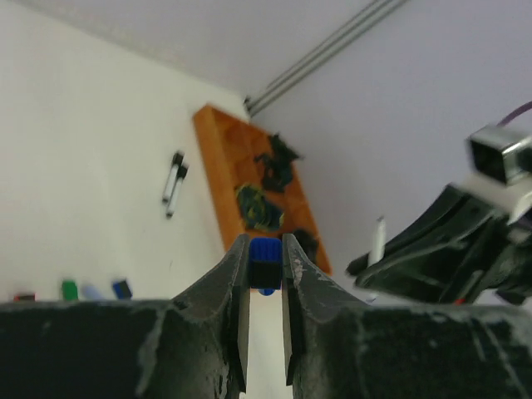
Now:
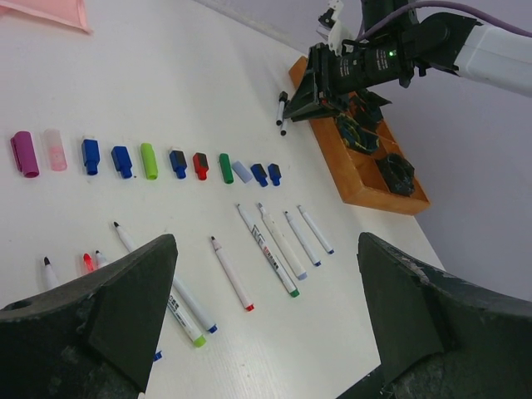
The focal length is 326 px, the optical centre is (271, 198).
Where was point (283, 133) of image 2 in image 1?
[168, 215]
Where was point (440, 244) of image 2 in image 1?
hidden
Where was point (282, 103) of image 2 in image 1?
[174, 169]
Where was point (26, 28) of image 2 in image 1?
out of view
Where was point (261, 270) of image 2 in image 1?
out of view
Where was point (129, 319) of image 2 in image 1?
on the gripper
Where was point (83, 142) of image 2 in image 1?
out of view
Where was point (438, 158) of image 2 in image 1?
[345, 221]
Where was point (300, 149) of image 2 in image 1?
[190, 231]
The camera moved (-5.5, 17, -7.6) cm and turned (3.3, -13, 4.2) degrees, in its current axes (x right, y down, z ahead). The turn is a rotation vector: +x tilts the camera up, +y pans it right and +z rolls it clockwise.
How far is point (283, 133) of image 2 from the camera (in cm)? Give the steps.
Same point in image 1: (168, 215)
Lens distortion: small
With the camera's turn undone = (168, 215) rotated by (-3.3, 13, -4.2) degrees = (247, 237)
Disparity in y = 237 - 133 = 104 px
Pixels from centre = 237 - 198 = 39 px
Depth = (focal length × move down - pixels from centre × move ahead) / disparity = (326 × 17 - 39 × (-7.6)) / 104 = (5542 - (-296.4)) / 104 = 5838.4 / 104 = 56.1 cm
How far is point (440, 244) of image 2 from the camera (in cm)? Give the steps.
Same point in image 1: hidden, so can't triangulate
Depth by eye ≈ 76.5 cm
